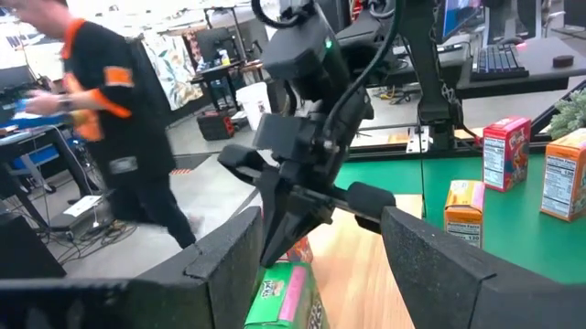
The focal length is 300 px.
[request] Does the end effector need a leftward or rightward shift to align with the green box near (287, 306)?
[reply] left
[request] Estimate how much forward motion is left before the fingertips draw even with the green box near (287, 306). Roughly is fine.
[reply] roughly 9 cm
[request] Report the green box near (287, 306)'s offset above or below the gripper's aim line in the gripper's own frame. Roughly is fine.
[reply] 13 cm down
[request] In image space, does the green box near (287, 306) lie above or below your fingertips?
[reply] below
